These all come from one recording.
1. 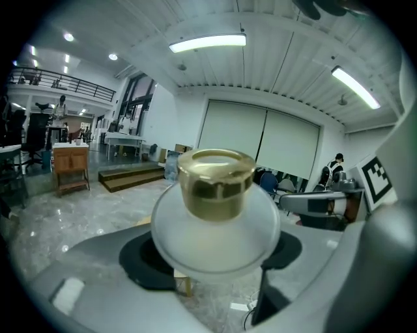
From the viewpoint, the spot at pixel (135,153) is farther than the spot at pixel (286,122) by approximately 0.88 m.
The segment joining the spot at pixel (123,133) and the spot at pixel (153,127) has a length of 0.95 m.
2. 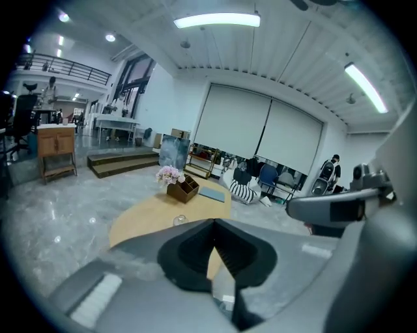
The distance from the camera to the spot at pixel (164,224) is 0.40 m.
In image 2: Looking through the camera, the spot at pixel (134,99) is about 2.93 m away.
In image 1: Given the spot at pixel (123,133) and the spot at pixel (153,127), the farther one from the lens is the spot at pixel (153,127).
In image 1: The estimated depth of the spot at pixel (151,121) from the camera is 2.94 m.
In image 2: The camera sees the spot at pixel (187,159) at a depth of 2.51 m.
